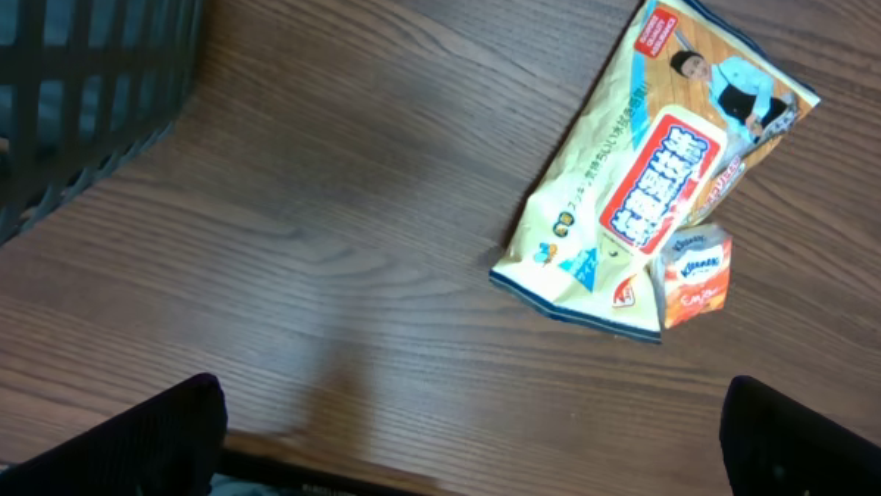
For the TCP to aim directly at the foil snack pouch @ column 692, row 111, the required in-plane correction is 15 cm to the right and 0 cm up.
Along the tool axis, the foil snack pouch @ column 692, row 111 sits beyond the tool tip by 26 cm.
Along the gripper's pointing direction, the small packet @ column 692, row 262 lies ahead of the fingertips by 23 cm.
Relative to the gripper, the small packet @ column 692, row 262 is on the right.
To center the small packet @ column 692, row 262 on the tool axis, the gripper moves 16 cm to the right and 10 cm down.
